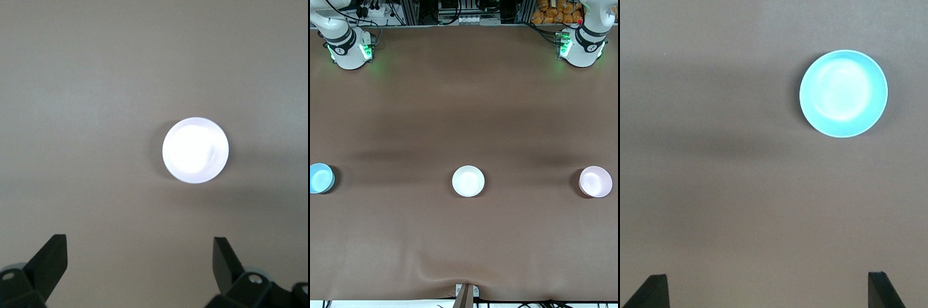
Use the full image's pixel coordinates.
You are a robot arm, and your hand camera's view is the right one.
left/right + up/down from the tool axis to the blue bowl seen at (842, 94)
Options: 3.5 in to the right; 4.3 in up | 3.5 in to the left; 4.3 in down | 3.5 in to the left; 4.3 in up | 3.5 in to the right; 4.3 in down
=> 3.5 in to the right; 4.3 in up
If we only count the gripper's forward direction, how far is the blue bowl seen at (842, 94) from the fingertips?
Options: 28.2 in | 13.7 in
=> 13.7 in
